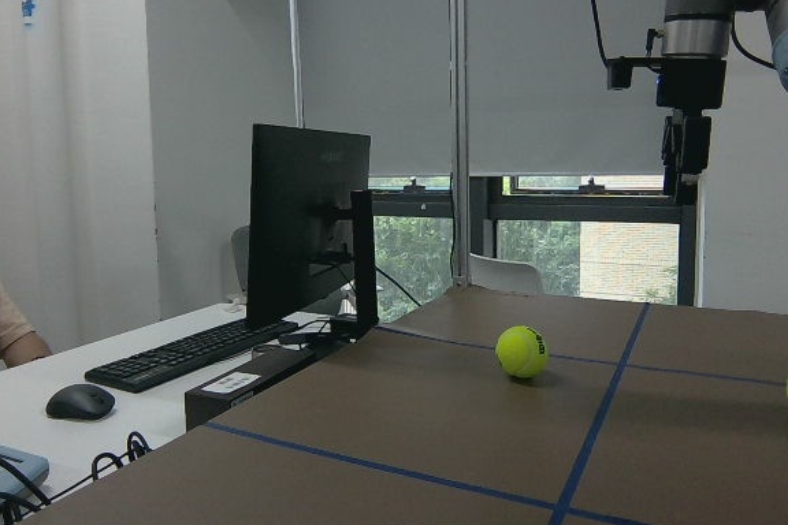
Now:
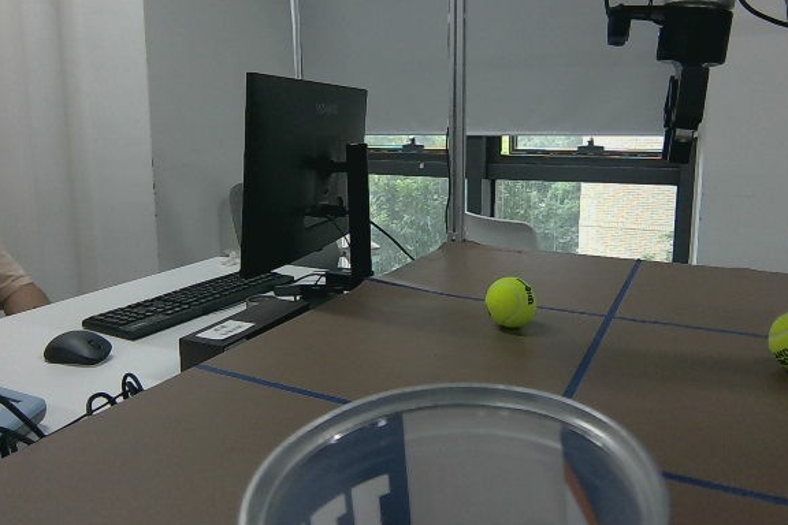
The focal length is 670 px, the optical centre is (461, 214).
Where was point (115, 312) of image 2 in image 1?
[118, 363]
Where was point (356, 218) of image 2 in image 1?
[362, 266]
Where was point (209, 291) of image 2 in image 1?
[214, 340]
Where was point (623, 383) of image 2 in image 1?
[640, 436]
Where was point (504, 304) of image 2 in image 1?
[515, 354]
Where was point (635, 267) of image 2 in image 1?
[644, 311]
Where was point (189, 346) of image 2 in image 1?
[195, 401]
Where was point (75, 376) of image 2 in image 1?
[79, 433]
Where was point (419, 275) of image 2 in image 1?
[426, 322]
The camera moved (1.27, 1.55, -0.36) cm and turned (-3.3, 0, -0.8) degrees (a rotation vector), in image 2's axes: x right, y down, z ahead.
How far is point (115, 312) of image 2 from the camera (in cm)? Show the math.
In image 1: (118, 363)
Lens distortion: small
Corrected for the turn = (118, 363) rotated by (3.3, 0, 0.8) degrees = (120, 318)
Disparity in y = 318 - 312 = 6 px, too small to triangulate
Depth ~ 140.8 cm
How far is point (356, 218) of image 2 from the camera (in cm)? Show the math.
In image 1: (362, 266)
Lens distortion: small
Corrected for the turn = (362, 266) rotated by (3.3, 0, 0.8) degrees = (362, 226)
Disparity in y = 226 - 218 = 8 px, too small to triangulate
Depth ~ 147.2 cm
